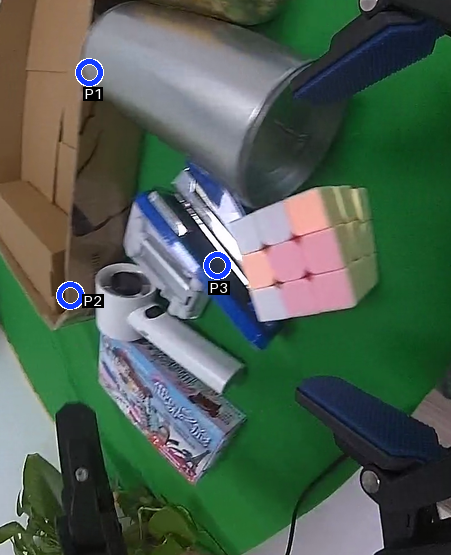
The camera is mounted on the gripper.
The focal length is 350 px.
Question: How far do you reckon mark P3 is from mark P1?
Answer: Roughly 17.9cm

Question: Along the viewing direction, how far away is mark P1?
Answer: Roughly 21.5cm

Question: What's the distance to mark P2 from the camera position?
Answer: Roughly 35.7cm

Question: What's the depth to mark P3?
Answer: Roughly 25.7cm

